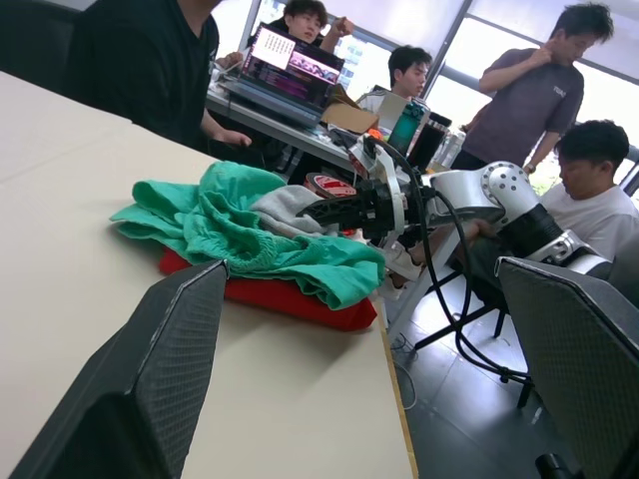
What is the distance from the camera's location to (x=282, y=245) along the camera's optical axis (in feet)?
1.138

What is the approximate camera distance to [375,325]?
15.70 inches

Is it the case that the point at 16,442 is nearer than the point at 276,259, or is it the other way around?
the point at 16,442

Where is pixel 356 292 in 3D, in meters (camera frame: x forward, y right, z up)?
(0.331, 0.031, -0.046)

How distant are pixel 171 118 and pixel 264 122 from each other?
0.268 metres

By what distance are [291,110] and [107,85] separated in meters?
0.500

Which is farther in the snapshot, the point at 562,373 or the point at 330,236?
the point at 330,236

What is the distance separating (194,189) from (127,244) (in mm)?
112

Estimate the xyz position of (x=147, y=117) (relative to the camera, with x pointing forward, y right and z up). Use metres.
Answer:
(0.870, -0.383, 0.270)

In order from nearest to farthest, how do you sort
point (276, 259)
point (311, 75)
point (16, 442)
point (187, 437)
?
point (187, 437)
point (16, 442)
point (276, 259)
point (311, 75)

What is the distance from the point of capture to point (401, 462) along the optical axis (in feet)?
0.893

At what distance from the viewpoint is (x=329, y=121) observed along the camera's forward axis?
54.68 inches

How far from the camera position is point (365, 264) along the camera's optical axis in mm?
361

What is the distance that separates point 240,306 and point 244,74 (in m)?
1.077

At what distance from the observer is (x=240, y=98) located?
3.763 ft

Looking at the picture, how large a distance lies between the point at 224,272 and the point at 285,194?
36.2 cm

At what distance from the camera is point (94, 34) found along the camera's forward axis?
806mm

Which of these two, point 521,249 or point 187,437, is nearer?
point 187,437

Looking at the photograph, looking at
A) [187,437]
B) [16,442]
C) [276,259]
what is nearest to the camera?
[187,437]

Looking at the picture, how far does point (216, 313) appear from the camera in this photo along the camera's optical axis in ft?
0.305

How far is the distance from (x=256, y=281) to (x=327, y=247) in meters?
0.072

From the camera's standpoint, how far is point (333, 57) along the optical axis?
1.241 m

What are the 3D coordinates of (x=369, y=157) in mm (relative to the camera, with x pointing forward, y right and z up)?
(420, 54, 87)
